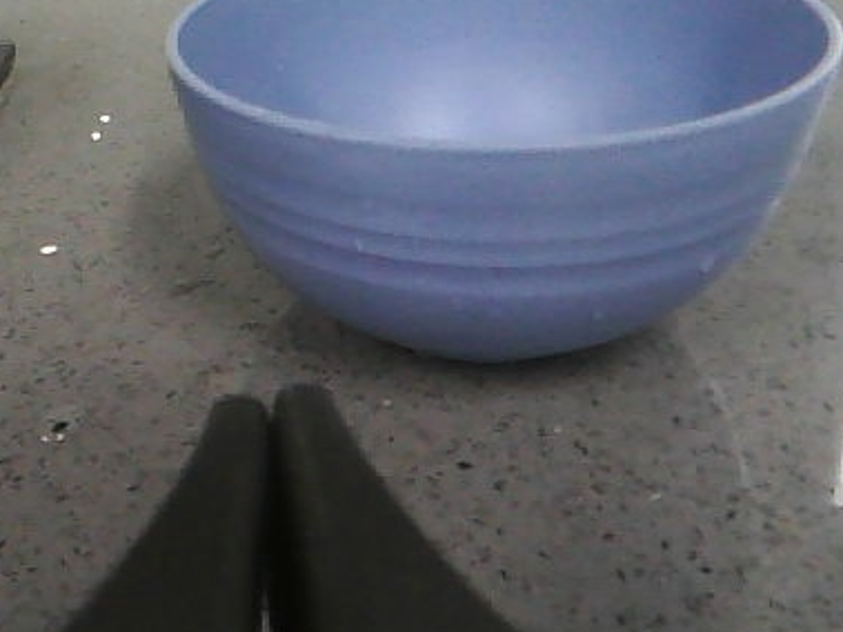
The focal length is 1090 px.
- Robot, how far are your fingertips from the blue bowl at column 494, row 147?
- 8.9 cm.
